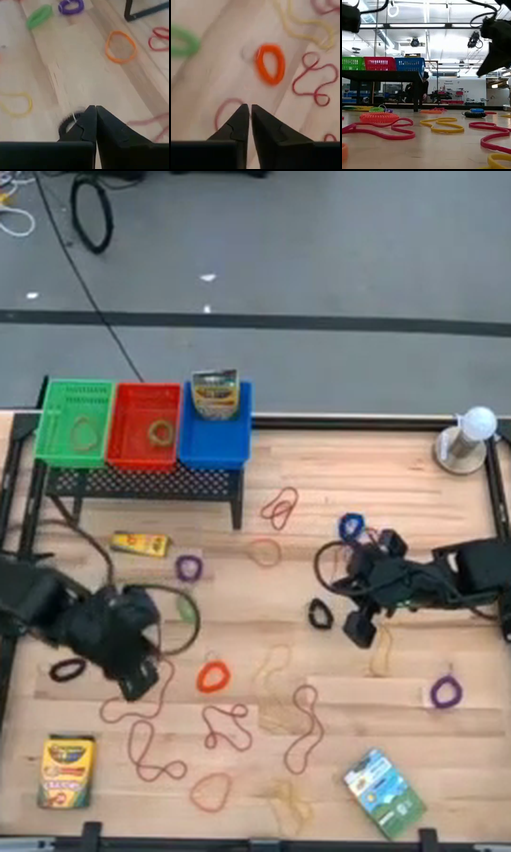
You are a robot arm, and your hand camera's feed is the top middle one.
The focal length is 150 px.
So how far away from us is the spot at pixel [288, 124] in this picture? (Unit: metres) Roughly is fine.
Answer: about 0.22 metres
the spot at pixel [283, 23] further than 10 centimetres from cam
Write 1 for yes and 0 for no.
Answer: 1
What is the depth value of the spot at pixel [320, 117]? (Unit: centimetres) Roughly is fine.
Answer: about 24 centimetres
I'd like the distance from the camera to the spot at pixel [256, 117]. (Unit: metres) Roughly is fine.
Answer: about 0.09 metres
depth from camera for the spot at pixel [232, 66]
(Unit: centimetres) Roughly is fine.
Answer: about 20 centimetres
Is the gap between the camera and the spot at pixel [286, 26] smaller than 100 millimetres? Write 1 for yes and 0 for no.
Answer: 0
